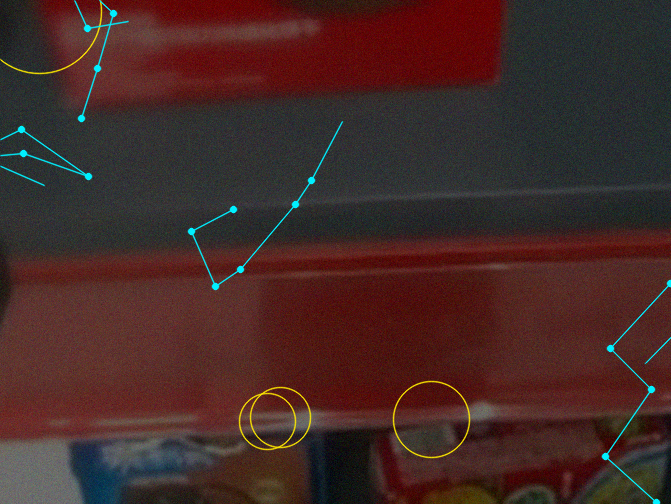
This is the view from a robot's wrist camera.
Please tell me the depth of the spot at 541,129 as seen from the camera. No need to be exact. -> around 22cm
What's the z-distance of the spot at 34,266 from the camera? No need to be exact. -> around 20cm
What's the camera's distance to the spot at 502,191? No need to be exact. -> around 21cm
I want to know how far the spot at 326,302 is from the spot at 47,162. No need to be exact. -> around 6cm
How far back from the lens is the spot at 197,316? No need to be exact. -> around 21cm
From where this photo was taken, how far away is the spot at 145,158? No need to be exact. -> around 22cm
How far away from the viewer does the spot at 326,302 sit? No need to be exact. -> around 21cm
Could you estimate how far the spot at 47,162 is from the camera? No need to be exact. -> around 22cm
